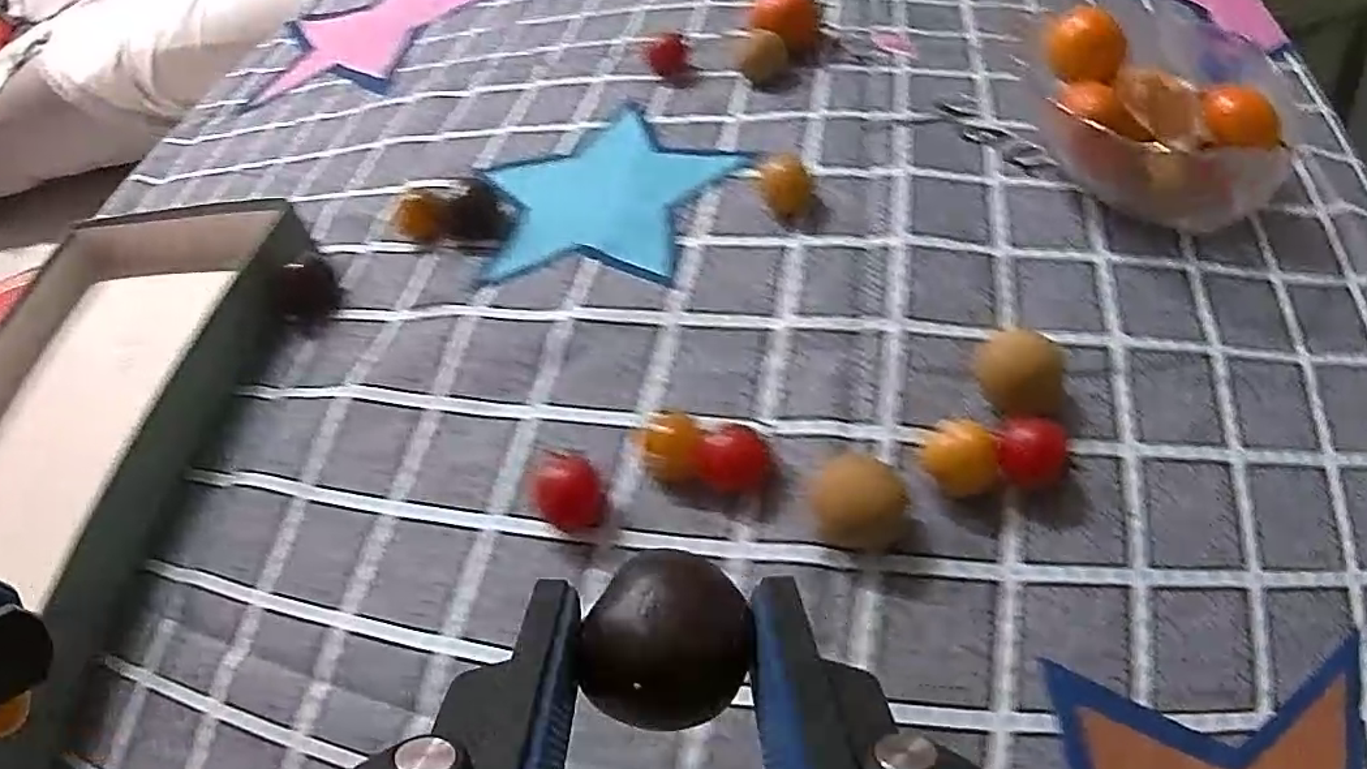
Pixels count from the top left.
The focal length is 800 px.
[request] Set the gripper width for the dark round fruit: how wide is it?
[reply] 1.0 inches
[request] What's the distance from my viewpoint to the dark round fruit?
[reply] 4.2 inches
